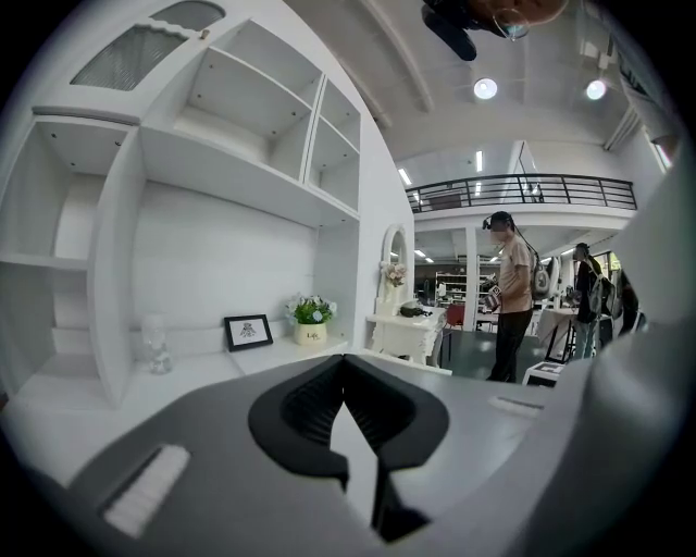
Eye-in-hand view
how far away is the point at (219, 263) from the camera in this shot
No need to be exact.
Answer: 45 cm
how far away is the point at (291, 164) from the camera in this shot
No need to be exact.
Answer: 43 cm
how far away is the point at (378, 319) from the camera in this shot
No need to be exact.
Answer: 117 cm
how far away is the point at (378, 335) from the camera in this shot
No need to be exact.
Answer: 116 cm
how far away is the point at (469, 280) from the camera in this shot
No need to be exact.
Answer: 336 cm
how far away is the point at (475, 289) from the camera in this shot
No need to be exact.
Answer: 329 cm
